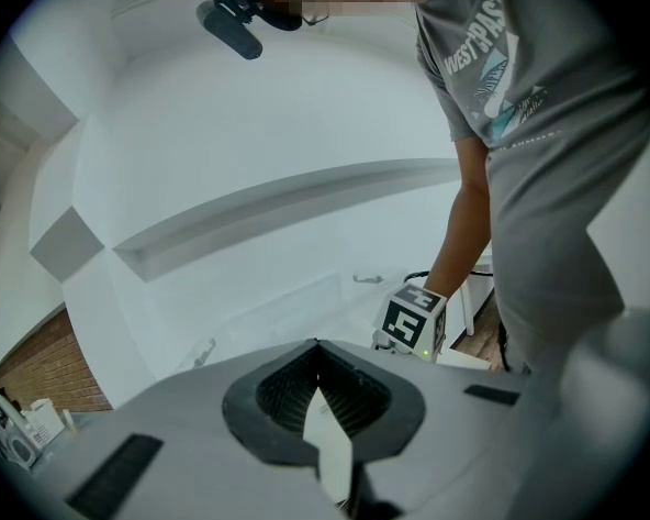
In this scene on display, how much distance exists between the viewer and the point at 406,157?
0.80m

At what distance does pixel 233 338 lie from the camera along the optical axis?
649 mm

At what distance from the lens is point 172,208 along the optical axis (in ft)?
1.49

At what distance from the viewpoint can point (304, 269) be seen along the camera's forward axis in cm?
75.6

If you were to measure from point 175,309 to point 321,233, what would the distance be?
774mm

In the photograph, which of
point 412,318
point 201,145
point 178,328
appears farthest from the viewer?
point 178,328

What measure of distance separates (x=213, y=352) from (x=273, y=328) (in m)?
0.28

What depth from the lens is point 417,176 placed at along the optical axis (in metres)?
1.04

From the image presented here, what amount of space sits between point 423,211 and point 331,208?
682 mm

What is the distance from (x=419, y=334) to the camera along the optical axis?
0.17 m

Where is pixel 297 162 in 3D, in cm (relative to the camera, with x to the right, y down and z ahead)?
(-10.7, -38.3, 58.3)

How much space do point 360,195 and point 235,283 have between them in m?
0.77

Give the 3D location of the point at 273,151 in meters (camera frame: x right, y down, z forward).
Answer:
(-0.193, -0.418, 0.547)

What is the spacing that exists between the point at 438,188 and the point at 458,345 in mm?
1285

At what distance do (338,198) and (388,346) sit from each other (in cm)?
75.0

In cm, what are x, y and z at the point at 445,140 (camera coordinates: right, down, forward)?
(96.6, -93.9, 97.6)

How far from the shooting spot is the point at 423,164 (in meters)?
0.98

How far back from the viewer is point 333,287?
2.593 feet

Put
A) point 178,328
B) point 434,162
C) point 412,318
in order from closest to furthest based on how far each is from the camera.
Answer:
point 412,318, point 178,328, point 434,162

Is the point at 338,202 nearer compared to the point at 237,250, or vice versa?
the point at 237,250

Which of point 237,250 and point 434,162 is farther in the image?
point 434,162

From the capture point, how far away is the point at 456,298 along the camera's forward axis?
1.08m
